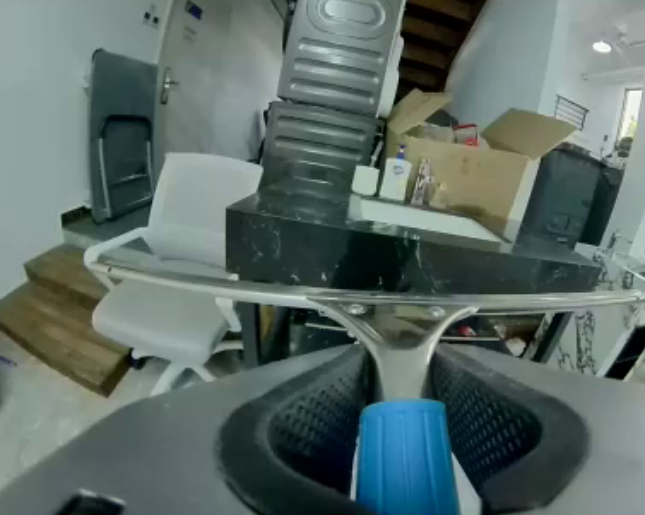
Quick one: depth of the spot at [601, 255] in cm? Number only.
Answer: 77.5
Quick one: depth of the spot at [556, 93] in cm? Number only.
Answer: 84.3
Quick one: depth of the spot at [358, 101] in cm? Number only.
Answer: 109.3
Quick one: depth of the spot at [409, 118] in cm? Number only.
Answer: 97.5
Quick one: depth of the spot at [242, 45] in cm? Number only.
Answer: 290.3
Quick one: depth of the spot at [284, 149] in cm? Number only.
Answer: 123.9
